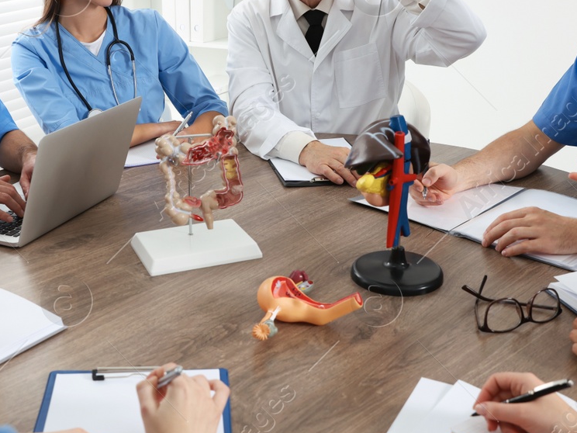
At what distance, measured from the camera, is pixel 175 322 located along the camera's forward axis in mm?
1408

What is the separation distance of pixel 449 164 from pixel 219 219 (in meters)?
0.70

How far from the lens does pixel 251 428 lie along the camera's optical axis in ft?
3.74

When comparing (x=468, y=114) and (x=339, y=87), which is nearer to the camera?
(x=339, y=87)

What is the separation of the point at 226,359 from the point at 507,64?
2.91 metres

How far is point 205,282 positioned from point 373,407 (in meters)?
0.48

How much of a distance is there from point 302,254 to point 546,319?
49 centimetres

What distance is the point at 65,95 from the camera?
2668 mm

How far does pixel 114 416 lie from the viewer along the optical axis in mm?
1150

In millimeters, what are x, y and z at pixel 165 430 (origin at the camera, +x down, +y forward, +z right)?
(272, 1020, -159)

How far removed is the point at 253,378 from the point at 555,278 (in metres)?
0.65

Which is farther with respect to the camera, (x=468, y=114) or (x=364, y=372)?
(x=468, y=114)

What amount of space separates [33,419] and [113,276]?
0.46 metres

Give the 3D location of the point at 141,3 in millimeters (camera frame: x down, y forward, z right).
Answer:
(-1267, 4526, -875)

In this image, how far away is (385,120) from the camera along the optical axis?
1.48m

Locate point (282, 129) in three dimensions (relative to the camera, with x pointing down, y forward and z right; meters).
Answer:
(-0.25, 2.27, -0.02)

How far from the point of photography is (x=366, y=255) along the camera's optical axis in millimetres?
1625

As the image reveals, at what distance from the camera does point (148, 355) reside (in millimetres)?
1306

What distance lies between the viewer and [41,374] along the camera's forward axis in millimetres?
1250

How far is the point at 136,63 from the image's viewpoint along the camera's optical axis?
284cm

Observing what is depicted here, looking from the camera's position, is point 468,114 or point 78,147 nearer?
point 78,147

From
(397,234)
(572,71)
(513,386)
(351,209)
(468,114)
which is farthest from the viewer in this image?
(468,114)

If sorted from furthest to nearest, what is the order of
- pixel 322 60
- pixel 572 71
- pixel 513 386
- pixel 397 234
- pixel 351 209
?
pixel 322 60 → pixel 572 71 → pixel 351 209 → pixel 397 234 → pixel 513 386
